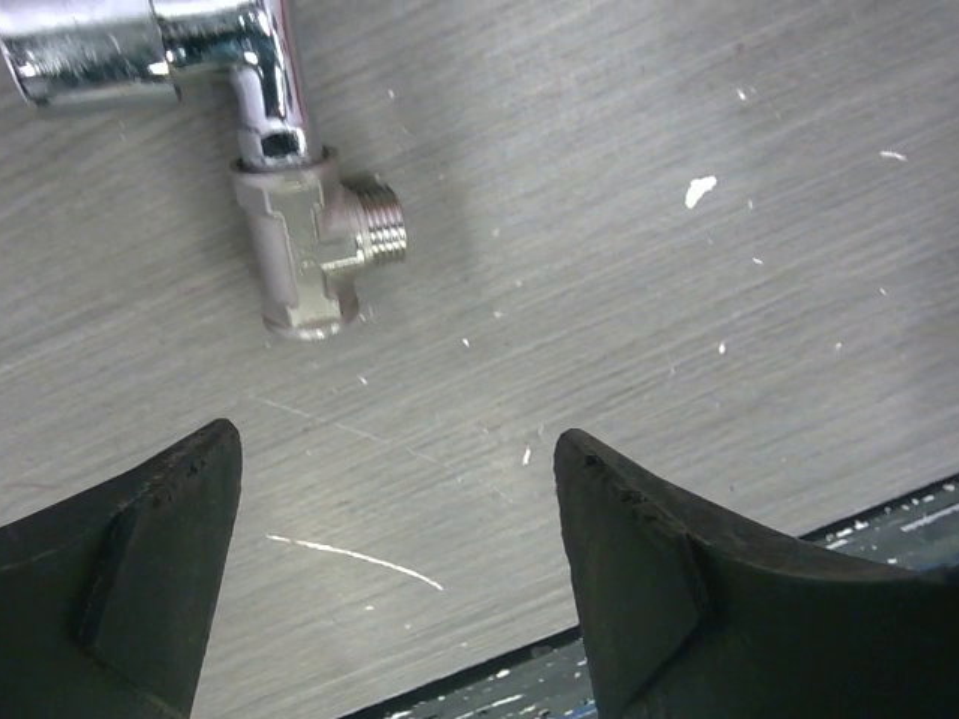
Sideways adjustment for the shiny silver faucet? left: 2 inches
